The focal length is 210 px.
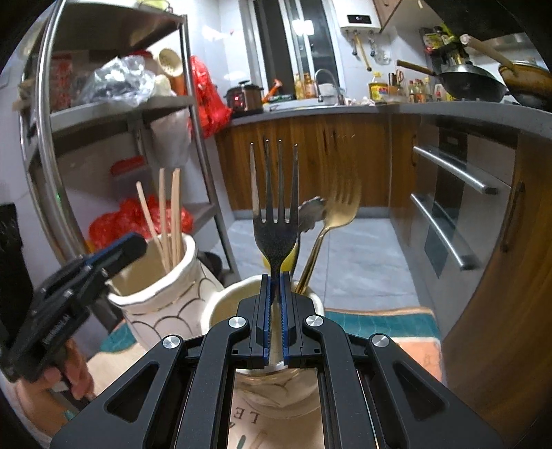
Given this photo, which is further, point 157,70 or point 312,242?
point 312,242

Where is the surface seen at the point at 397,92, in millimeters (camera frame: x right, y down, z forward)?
(930, -1047, 1197)

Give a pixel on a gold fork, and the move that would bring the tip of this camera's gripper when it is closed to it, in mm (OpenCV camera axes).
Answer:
(340, 210), offset (39, -48, 2)

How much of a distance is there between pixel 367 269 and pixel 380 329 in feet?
2.942

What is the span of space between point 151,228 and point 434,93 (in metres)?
1.702

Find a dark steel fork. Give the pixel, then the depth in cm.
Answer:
(276, 238), 12.9 cm

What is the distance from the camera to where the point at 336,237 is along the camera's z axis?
1321 mm

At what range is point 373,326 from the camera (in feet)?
0.710

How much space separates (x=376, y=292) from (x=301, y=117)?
3.596 ft

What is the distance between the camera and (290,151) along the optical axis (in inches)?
52.95

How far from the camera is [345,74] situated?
1.410 meters

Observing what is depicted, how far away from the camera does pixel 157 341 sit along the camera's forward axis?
116 mm

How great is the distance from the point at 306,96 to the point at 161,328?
1.969 metres

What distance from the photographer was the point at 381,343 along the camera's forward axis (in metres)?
0.063

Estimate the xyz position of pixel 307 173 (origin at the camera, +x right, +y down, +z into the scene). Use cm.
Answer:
(20.6, -36.7, 140.0)

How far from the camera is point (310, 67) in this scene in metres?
1.544

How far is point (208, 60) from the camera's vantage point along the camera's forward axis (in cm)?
122.6

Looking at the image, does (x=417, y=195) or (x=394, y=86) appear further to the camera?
(x=394, y=86)

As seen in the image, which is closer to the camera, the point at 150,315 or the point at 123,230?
the point at 150,315
